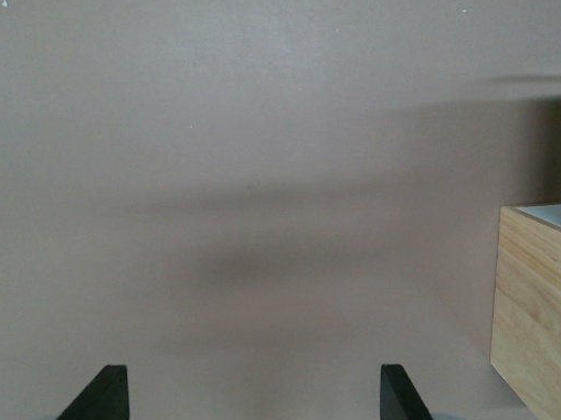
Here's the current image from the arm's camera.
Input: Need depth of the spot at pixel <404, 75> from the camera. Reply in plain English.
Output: The photo places the spot at pixel <404, 75> at a depth of 54.5 centimeters.
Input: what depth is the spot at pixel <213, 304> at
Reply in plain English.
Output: The range from the camera to the spot at pixel <213, 304> is 61.6 centimeters.
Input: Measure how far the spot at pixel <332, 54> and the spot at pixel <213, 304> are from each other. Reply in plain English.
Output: The distance of the spot at pixel <332, 54> from the spot at pixel <213, 304> is about 37.8 centimeters.
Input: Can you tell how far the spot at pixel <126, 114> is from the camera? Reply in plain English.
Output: The z-distance from the camera to the spot at pixel <126, 114> is 54.4 centimeters.
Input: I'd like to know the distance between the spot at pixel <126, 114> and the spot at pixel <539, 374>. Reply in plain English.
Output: The estimated distance from the spot at pixel <539, 374> to the spot at pixel <126, 114> is 61.6 centimeters.
